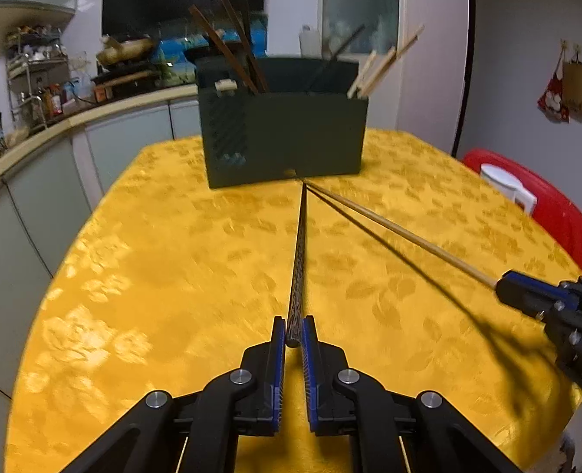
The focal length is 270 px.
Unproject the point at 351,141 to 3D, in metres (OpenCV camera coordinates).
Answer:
(0.080, -0.127, 0.335)

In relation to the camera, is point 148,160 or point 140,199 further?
point 148,160

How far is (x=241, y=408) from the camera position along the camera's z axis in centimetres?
6.5

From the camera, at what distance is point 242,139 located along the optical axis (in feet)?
0.977

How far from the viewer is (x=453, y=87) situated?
2.496 ft

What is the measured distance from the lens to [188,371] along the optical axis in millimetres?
137

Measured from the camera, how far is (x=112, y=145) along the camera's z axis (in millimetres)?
839

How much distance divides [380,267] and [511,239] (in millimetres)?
216

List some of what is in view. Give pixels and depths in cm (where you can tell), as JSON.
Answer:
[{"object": "dark chopstick", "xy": [298, 266]}, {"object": "yellow tabletop", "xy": [160, 276], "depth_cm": 20.2}, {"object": "dark holder", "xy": [287, 135], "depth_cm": 30.8}]

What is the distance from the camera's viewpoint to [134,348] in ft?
0.477

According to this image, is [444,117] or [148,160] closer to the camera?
[148,160]

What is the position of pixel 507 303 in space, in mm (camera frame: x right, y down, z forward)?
(141, 39, 128)

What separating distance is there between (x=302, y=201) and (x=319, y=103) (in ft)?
0.405

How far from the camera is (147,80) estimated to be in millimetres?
889

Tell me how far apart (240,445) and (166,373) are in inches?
2.49

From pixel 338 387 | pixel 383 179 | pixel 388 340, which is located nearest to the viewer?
pixel 338 387

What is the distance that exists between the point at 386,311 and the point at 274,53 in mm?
1559

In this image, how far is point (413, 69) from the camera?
2.310ft
